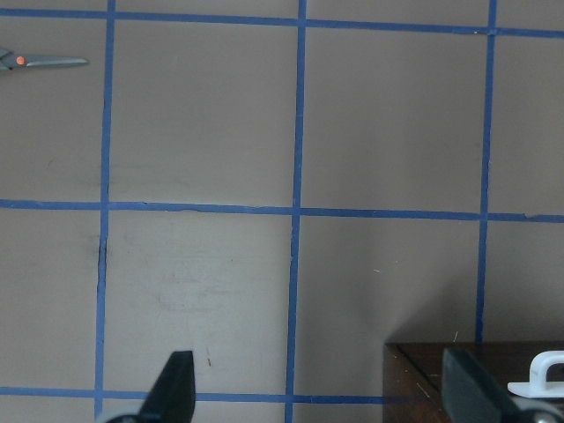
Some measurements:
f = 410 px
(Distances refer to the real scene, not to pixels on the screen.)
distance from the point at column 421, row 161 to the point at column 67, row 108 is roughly 454 mm
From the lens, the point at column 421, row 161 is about 522 mm away.
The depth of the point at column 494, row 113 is 524 mm.
